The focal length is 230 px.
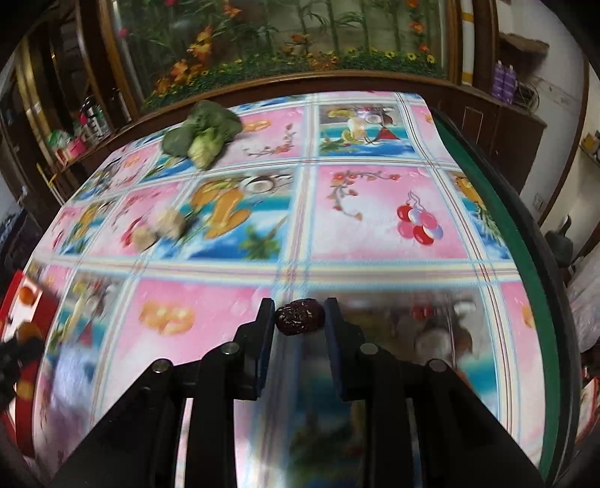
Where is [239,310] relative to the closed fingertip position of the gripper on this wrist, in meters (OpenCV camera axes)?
(-0.037, 0.002, 0.005)

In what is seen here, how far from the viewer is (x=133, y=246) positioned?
0.620ft

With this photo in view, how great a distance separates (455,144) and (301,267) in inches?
10.86

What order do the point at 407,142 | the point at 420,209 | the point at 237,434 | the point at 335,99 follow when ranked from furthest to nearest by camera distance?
the point at 335,99, the point at 407,142, the point at 420,209, the point at 237,434

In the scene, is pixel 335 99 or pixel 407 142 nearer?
pixel 407 142

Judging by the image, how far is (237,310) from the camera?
135mm

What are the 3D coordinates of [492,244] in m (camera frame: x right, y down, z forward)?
(0.155, -0.002, 0.135)

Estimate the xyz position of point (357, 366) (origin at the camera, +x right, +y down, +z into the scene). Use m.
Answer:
(0.020, 0.040, 0.069)

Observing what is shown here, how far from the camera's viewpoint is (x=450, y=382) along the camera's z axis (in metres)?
0.053

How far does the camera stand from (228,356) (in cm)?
7.0

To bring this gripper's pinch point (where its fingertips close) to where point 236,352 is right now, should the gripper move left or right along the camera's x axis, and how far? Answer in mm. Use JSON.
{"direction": "left", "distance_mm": 22}

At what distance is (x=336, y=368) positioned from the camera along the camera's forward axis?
0.072 metres

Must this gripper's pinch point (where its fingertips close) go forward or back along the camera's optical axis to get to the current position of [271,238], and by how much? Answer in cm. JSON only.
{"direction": "forward", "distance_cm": 4.0}

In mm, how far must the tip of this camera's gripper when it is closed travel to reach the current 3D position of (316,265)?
34

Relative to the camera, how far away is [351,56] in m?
0.738

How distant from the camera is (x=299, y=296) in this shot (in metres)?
0.136

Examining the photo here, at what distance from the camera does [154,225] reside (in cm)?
20.4

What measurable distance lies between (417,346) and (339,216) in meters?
0.110

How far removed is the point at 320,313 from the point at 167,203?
0.689ft

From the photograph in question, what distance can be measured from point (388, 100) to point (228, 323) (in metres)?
0.348

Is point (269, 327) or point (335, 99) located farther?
point (335, 99)

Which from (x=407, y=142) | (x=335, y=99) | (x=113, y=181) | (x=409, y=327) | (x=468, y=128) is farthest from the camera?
(x=468, y=128)

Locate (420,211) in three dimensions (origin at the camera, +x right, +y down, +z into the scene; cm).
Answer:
(10.0, -3.0, 16.8)

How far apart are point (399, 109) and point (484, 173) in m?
0.150

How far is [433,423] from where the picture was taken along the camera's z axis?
43mm

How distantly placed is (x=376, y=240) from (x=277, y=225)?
0.075 m

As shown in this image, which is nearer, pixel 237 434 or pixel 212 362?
pixel 212 362
